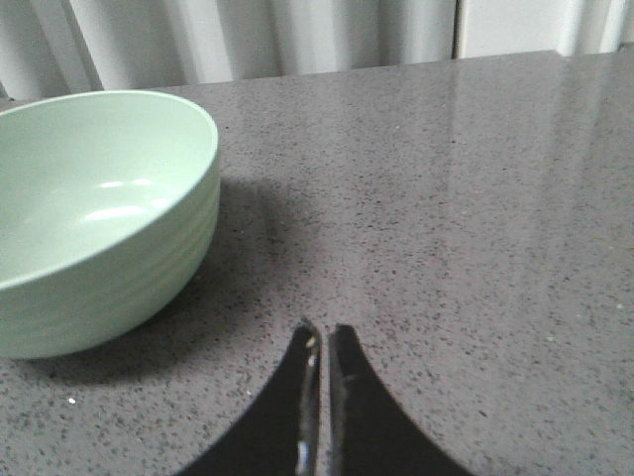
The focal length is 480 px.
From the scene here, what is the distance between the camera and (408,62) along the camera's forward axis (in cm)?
60.4

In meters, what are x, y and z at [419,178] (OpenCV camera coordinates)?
(0.080, -0.040, 0.392)

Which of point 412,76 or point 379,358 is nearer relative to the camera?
point 379,358

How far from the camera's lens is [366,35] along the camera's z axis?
589 millimetres

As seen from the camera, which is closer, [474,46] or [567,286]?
[567,286]

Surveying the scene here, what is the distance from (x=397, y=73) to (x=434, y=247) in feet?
1.005

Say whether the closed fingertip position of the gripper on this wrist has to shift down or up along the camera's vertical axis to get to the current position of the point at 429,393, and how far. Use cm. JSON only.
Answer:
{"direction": "down", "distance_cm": 5.1}

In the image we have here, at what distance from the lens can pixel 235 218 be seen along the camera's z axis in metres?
0.371

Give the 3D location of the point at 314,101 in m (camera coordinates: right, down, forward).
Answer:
(-0.007, -0.136, 0.526)

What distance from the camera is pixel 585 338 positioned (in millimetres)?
259

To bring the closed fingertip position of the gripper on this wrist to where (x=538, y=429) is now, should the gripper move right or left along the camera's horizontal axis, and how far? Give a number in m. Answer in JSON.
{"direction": "right", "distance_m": 0.099}

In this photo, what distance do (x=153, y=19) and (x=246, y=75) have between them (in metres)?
0.123

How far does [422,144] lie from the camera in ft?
1.423

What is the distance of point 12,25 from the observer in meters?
0.571

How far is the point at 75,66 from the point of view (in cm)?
61.3

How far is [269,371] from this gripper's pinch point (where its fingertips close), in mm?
153

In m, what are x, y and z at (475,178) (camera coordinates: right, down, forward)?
(0.121, -0.038, 0.383)

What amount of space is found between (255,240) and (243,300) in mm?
59

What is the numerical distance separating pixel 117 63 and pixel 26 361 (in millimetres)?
423

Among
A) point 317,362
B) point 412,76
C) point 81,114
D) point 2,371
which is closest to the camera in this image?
point 317,362

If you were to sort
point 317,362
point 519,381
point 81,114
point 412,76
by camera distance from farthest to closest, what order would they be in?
point 412,76
point 81,114
point 519,381
point 317,362

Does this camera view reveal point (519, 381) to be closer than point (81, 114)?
Yes

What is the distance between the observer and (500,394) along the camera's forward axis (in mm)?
239

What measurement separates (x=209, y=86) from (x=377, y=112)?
0.718ft

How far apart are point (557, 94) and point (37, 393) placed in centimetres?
49.7

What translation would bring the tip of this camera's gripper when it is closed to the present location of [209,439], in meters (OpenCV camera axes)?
(-0.054, 0.070, 0.117)

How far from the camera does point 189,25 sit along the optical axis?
57.6 centimetres
